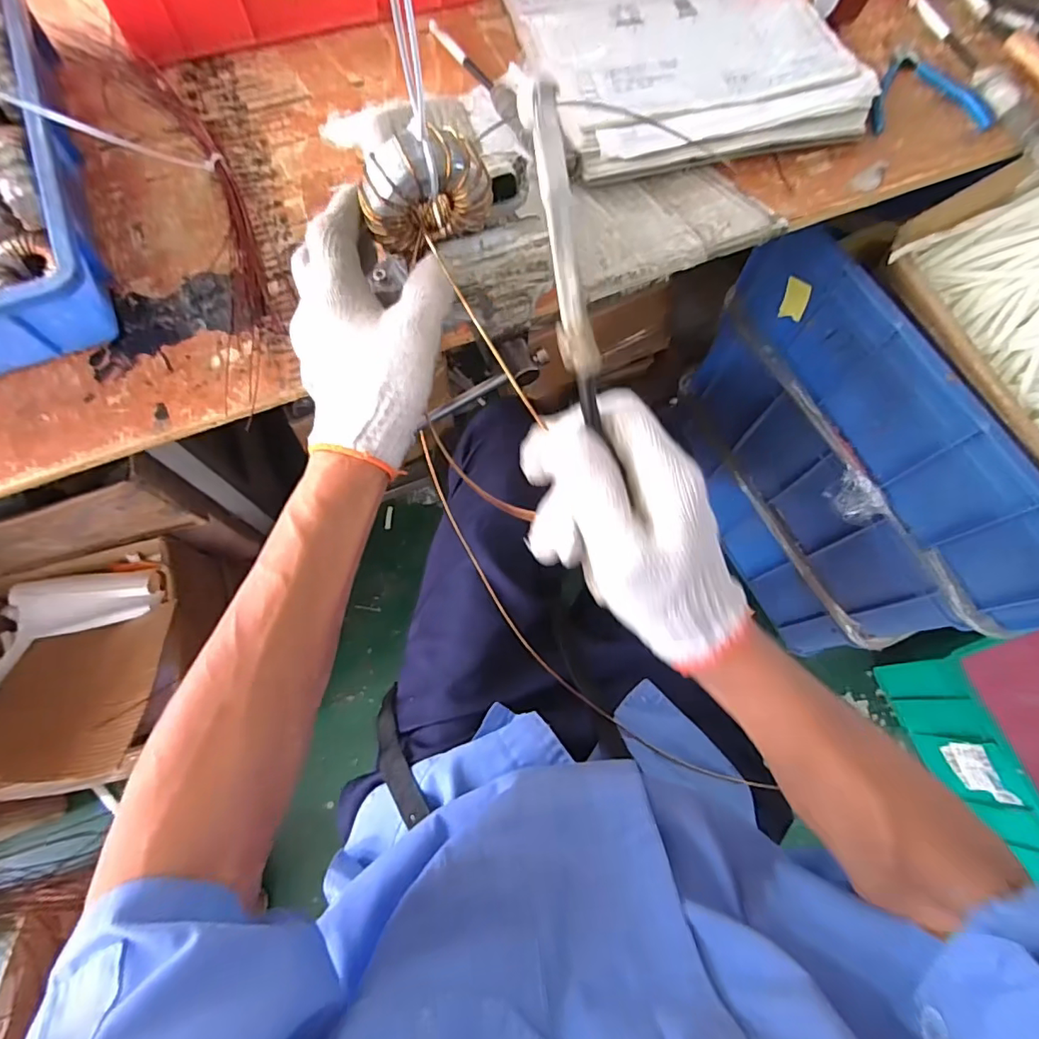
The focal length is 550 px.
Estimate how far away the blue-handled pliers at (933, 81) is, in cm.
58.3
